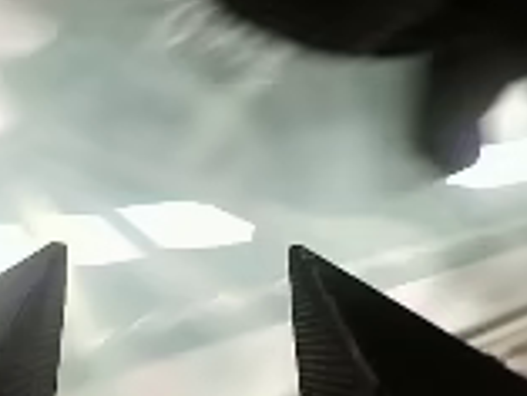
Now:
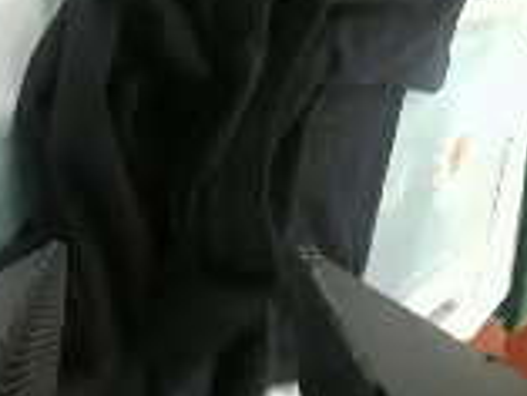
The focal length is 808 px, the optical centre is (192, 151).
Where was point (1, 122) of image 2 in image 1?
out of view
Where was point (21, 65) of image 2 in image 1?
out of view
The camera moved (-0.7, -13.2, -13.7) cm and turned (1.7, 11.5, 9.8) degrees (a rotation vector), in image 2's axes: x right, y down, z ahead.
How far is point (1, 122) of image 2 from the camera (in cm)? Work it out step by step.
In image 1: out of view, so can't triangulate
Depth ≈ 30.7 cm
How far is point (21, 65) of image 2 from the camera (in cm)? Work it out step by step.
In image 1: out of view, so can't triangulate
Depth ≈ 30.7 cm
